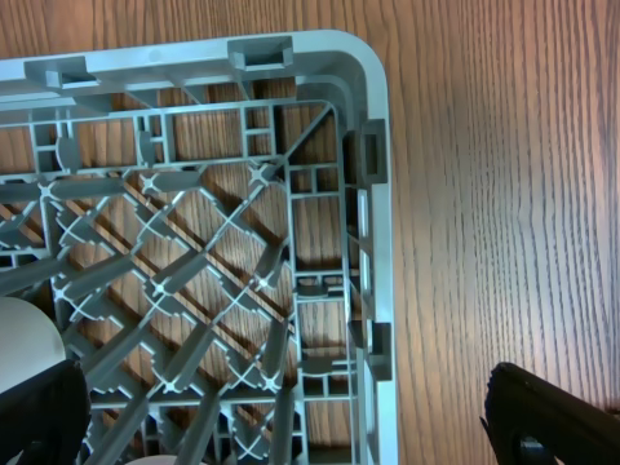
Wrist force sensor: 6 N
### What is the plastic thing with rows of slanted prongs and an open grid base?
A dish rack

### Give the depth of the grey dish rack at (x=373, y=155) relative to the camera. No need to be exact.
203 mm.

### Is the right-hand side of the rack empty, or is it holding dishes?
Empty

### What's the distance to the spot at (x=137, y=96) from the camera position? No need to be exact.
260 mm.

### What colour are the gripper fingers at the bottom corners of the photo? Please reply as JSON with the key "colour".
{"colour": "black"}

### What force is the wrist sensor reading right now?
The wrist force sensor reads 6 N.

